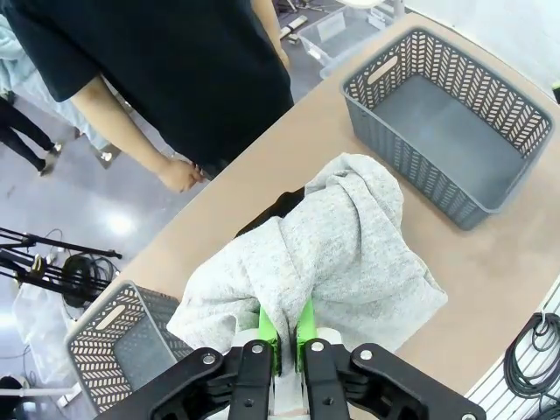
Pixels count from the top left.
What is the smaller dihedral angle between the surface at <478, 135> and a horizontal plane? about 1 degree
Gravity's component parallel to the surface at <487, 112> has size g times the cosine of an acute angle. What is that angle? about 1 degree
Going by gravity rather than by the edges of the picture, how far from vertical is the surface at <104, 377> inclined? about 2 degrees
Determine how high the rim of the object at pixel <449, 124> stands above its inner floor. about 12 cm
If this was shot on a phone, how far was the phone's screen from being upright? about 65 degrees
